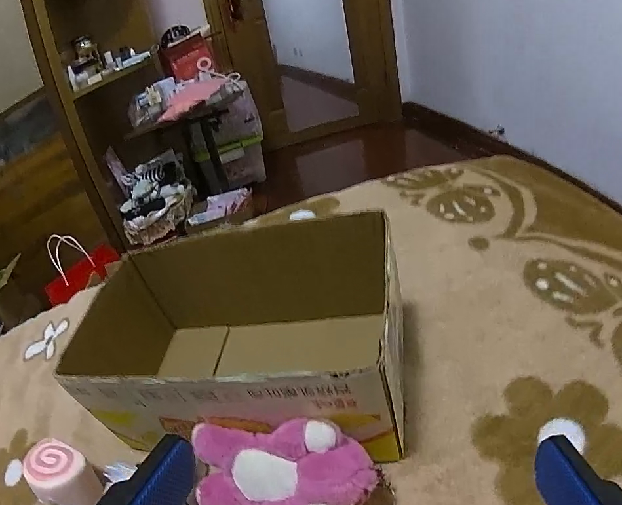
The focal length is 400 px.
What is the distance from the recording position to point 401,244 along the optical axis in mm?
441

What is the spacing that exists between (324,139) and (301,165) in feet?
1.132

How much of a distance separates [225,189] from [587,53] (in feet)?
4.502

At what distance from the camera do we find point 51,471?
0.798ft

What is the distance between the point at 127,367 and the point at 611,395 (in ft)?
1.355

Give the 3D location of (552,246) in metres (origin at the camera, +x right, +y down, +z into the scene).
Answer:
(0.267, -0.015, 0.396)

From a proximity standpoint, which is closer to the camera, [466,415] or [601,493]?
[601,493]

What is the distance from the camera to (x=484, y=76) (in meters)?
1.517

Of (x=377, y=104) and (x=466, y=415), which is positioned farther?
(x=377, y=104)

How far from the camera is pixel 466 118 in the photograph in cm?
175.8

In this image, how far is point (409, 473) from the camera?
239 mm

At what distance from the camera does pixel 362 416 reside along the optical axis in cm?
21.2

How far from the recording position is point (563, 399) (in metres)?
0.244

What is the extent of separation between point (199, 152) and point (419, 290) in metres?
1.443

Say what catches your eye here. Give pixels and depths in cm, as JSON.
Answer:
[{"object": "floral blanket", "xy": [499, 346], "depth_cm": 30.0}, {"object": "cardboard box", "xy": [263, 307], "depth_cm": 37.1}]

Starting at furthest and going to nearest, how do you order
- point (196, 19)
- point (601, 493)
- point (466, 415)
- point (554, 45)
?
1. point (196, 19)
2. point (554, 45)
3. point (466, 415)
4. point (601, 493)

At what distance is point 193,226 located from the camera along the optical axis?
4.492 feet

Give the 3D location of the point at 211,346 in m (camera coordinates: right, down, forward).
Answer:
(-0.099, 0.088, 0.380)
